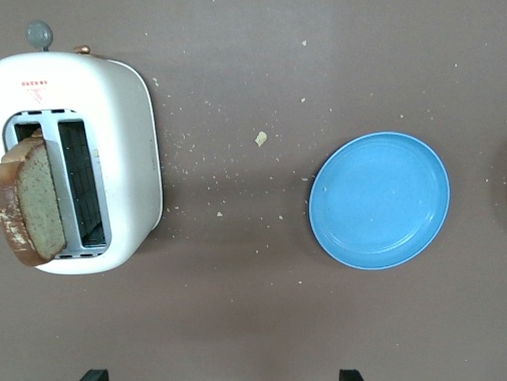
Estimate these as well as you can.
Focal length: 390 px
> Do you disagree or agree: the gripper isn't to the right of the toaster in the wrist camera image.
disagree
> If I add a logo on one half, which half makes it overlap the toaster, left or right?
left
